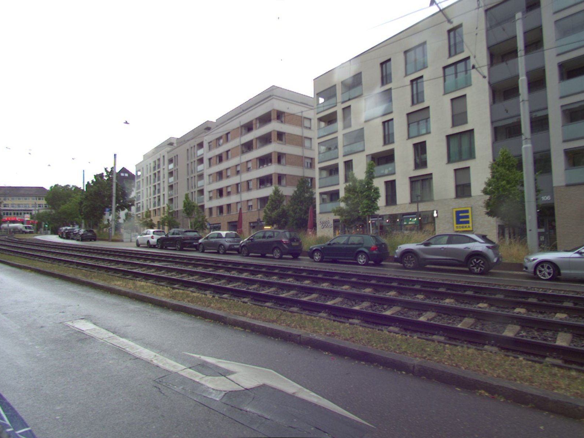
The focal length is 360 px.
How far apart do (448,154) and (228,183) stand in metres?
36.5

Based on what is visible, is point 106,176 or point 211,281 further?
point 106,176

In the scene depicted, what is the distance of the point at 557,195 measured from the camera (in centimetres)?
2452

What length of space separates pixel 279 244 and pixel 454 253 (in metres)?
8.89

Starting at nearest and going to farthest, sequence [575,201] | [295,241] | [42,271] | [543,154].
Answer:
[42,271] → [295,241] → [575,201] → [543,154]

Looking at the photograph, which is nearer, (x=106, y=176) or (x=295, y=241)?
(x=295, y=241)

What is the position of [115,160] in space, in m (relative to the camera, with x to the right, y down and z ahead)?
(-22.70, -7.32, 46.10)

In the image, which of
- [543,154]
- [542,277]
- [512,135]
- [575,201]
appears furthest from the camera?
[512,135]

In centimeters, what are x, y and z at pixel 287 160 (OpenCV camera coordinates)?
(-62, -801, 5079)

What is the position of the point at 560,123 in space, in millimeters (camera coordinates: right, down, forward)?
(17714, -6107, 24546)

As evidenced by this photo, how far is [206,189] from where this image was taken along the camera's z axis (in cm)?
6496

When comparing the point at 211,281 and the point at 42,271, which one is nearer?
the point at 211,281

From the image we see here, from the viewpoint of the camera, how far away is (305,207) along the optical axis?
45860 millimetres

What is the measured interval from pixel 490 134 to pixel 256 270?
2289 centimetres

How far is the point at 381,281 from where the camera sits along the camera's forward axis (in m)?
10.8

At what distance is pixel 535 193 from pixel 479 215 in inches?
486

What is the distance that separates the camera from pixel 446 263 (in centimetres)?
1455

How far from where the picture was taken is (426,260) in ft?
49.4

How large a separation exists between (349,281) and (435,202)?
74.6ft

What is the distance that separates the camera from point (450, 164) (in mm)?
30146

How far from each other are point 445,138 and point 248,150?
34.0 meters

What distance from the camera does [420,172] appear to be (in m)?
32.3

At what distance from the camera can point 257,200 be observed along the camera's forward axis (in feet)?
171
